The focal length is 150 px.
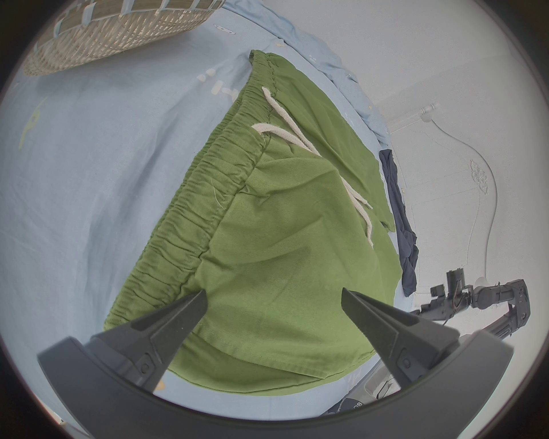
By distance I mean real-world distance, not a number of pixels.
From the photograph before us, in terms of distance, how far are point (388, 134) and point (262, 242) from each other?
102.0 centimetres

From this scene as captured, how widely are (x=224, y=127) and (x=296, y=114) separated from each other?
0.084 m

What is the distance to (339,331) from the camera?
114mm

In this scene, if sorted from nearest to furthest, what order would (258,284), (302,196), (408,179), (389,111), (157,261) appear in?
(157,261) < (258,284) < (302,196) < (408,179) < (389,111)

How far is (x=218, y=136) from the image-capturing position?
94mm

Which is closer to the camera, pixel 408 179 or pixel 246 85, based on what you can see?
pixel 246 85

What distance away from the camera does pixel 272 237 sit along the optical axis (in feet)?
0.329

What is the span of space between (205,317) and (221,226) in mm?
59

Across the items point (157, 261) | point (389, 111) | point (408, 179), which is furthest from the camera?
point (389, 111)

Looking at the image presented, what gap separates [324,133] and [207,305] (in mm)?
214

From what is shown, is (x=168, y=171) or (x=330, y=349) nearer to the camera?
(x=168, y=171)

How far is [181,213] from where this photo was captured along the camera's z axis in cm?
7.5

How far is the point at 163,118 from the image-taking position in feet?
0.267

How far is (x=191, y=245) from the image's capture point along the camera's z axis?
3.01 inches

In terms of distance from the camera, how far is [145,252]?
6.6cm

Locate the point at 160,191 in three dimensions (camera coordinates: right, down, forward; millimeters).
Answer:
(-71, -17, 77)

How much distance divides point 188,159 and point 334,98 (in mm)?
483

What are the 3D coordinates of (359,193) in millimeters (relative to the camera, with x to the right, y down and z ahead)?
(122, -38, 194)

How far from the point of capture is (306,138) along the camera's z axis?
14.4cm

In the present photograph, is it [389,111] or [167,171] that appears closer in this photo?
[167,171]

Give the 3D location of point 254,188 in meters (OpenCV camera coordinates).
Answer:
(-0.013, -0.020, 0.095)

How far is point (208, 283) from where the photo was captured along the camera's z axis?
0.262 ft

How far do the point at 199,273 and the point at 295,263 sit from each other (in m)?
0.061
